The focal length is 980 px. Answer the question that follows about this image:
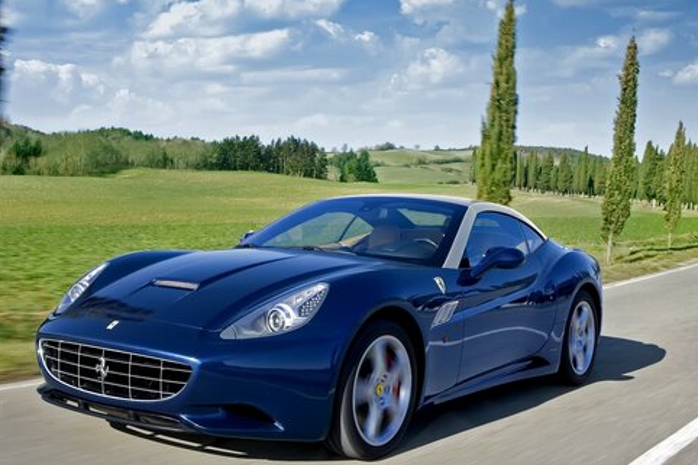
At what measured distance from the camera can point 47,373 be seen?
482cm

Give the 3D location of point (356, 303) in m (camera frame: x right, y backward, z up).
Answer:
(0.04, -4.82, -0.35)

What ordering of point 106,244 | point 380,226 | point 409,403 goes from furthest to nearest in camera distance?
1. point 106,244
2. point 380,226
3. point 409,403

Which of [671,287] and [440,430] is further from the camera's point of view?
[671,287]

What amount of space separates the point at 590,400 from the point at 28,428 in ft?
12.5

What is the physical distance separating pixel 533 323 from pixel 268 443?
7.65 feet

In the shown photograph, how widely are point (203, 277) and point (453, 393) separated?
5.45ft

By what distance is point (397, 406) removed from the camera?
16.8 feet

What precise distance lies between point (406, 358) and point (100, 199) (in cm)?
7408

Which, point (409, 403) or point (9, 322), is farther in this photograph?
point (9, 322)

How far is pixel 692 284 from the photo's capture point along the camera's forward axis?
17749 millimetres

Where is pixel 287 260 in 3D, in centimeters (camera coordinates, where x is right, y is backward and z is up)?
(-34, -545, -15)

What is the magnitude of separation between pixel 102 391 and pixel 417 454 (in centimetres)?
167

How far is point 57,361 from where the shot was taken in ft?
15.7

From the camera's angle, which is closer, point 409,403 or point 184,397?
point 184,397

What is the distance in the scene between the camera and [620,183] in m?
31.3

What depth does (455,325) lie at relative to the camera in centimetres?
554

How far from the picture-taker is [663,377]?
25.7 feet

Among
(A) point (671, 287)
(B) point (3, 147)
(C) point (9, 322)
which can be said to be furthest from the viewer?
(A) point (671, 287)

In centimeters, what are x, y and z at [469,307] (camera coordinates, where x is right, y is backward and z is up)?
(70, -571, -44)

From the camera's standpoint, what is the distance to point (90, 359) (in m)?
4.58

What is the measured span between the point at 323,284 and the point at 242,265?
63cm

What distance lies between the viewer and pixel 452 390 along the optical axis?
5668mm
